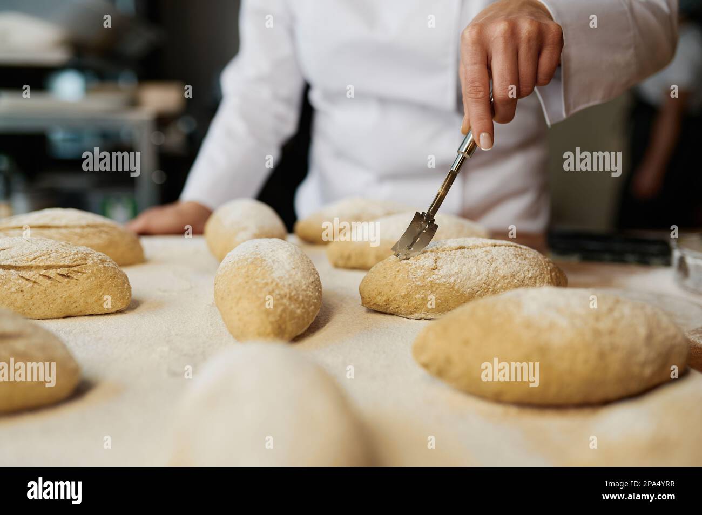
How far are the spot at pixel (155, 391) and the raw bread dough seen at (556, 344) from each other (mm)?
That's roughly 266 mm.
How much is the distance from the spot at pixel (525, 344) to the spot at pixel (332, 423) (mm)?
The distance is about 141 mm.
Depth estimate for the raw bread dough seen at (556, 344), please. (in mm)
About 487 mm from the camera.
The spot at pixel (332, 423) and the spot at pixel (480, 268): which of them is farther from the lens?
That would be the spot at pixel (480, 268).
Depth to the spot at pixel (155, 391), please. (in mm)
That's 504 mm.
